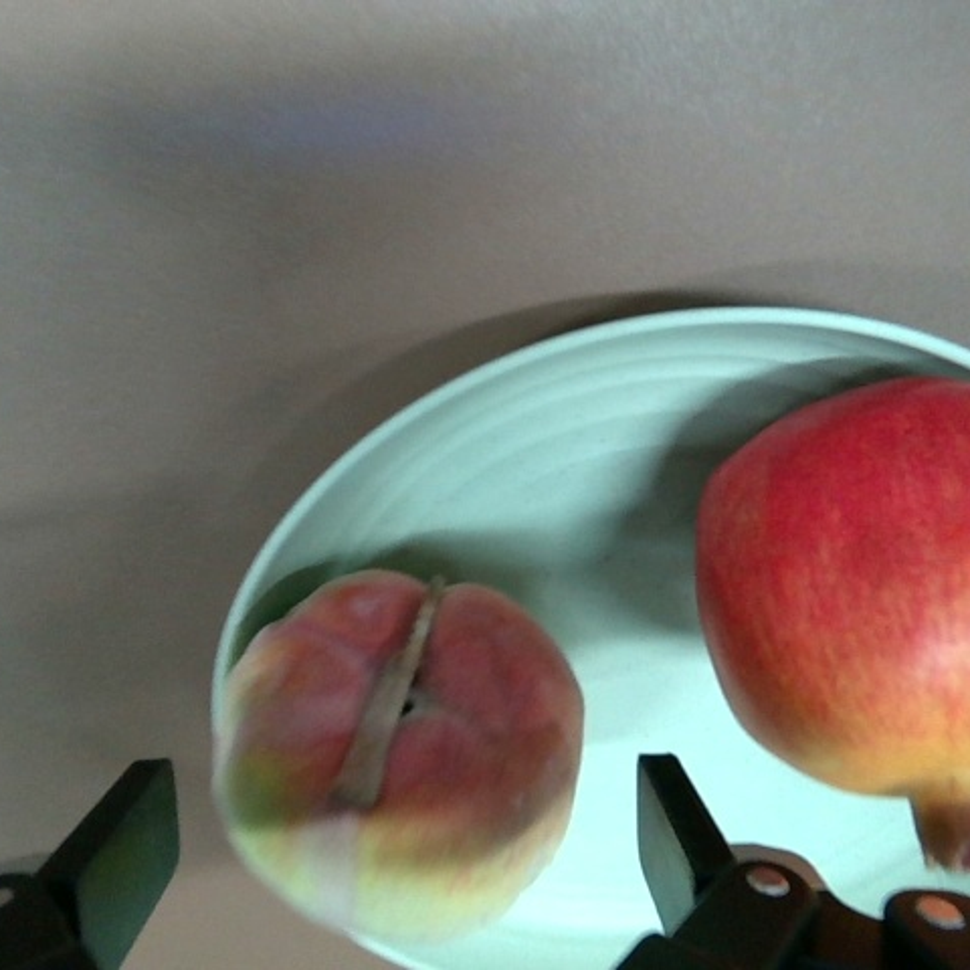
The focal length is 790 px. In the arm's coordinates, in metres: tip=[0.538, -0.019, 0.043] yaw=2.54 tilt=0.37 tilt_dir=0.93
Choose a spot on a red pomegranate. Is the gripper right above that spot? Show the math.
Red pomegranate: at (910, 587)
Going straight down, the gripper lands at: (408, 772)
Gap right in the picture ≈ 0.086 m
Gap up in the picture ≈ 0.054 m
Picture right, in the arm's axes = (cos(yaw), sin(yaw)) = (cos(2.54), sin(2.54)) = (-0.824, 0.566)
Picture up, in the arm's axes = (-sin(yaw), cos(yaw)) = (-0.566, -0.824)
Move = gap right × picture right + gap up × picture up = 0.086 × (-0.824, 0.566) + 0.054 × (-0.566, -0.824) = (-0.101, 0.004) m
Target = tip + move = (0.538, -0.019) + (-0.101, 0.004) = (0.437, -0.015) m
Length of the move = √((-0.101)² + 0.004²) = 0.101 m
Lined up (within 0.02 m)? 0.101 ≥ 0.02, so no
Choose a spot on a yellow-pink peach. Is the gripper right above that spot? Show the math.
Yellow-pink peach: at (399, 750)
Going straight down, the gripper lands at: (408, 772)
Gap right in the picture ≈ 0.000 m
Gap up in the picture ≈ 0.019 m
Picture right, in the arm's axes = (cos(yaw), sin(yaw)) = (cos(2.54), sin(2.54)) = (-0.824, 0.566)
Picture up, in the arm's axes = (-sin(yaw), cos(yaw)) = (-0.566, -0.824)
Move = gap right × picture right + gap up × picture up = 0.000 × (-0.824, 0.566) + 0.019 × (-0.566, -0.824) = (-0.011, -0.016) m
Target = tip + move = (0.538, -0.019) + (-0.011, -0.016) = (0.527, -0.035) m
Length of the move = √((-0.011)² + (-0.016)²) = 0.019 m
Lined up (within 0.02 m)? 0.019 < 0.02, so yes
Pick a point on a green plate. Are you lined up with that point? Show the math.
Green plate: at (536, 465)
Going straight down, the gripper lands at: (408, 772)
Gap right in the picture ≈ 0.029 m
Gap up in the picture ≈ 0.049 m
Picture right, in the arm's axes = (cos(yaw), sin(yaw)) = (cos(2.54), sin(2.54)) = (-0.824, 0.566)
Picture up, in the arm's axes = (-sin(yaw), cos(yaw)) = (-0.566, -0.824)
Move = gap right × picture right + gap up × picture up = 0.029 × (-0.824, 0.566) + 0.049 × (-0.566, -0.824) = (-0.052, -0.024) m
Target = tip + move = (0.538, -0.019) + (-0.052, -0.024) = (0.486, -0.043) m
Length of the move = √((-0.052)² + (-0.024)²) = 0.057 m
Lined up (within 0.02 m)? 0.057 ≥ 0.02, so no
